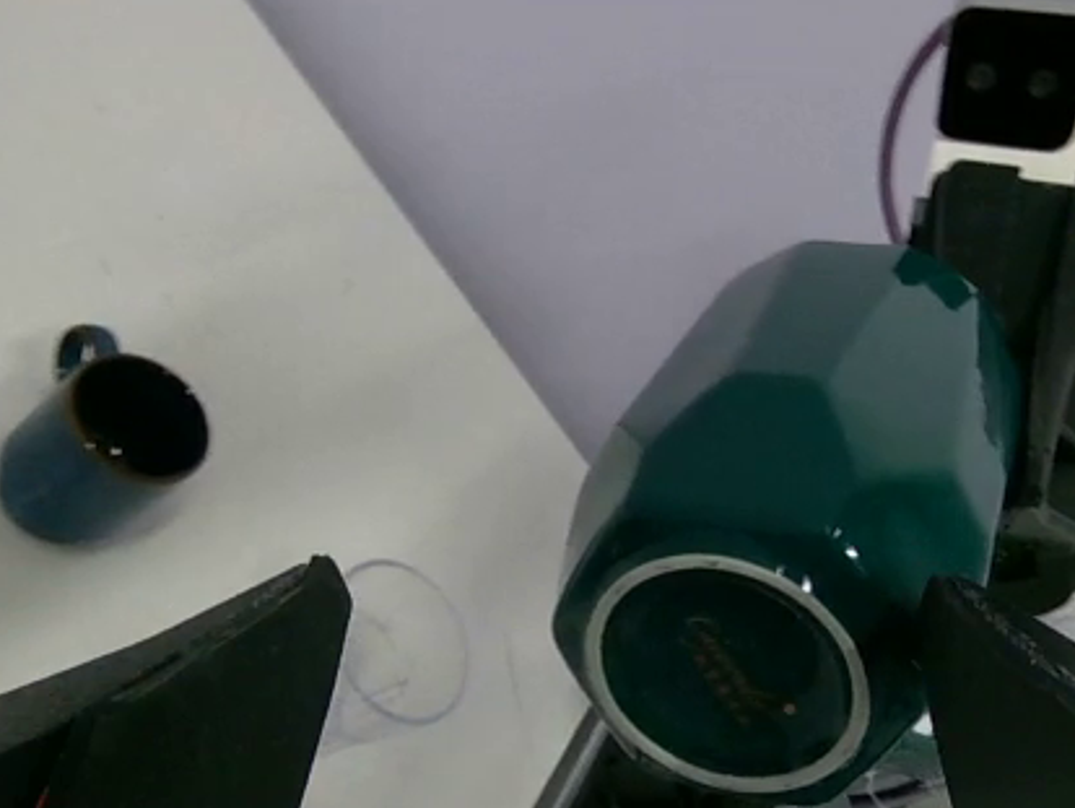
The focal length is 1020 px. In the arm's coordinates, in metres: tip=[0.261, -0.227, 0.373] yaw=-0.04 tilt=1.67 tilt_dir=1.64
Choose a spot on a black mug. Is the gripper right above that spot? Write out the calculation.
Black mug: pixel (68, 494)
Spot straight below the gripper: (628, 589)
Gap right in the picture ≈ -0.025 m
Gap up in the picture ≈ 0.210 m
Picture right, in the arm's axes = (cos(yaw), sin(yaw)) = (cos(-0.04), sin(-0.04)) = (0.999, -0.040)
Picture up, in the arm's axes = (-sin(yaw), cos(yaw)) = (0.040, 0.999)
Move = gap right × picture right + gap up × picture up = -0.025 × (0.999, -0.040) + 0.210 × (0.040, 0.999) = (-0.017, 0.211) m
New position = tip + move = (0.261, -0.227) + (-0.017, 0.211) = (0.244, -0.016) m
Length of the move = √((-0.017)² + 0.211²) = 0.212 m
Lined up (within 0.02 m)? 0.212 ≥ 0.02, so no
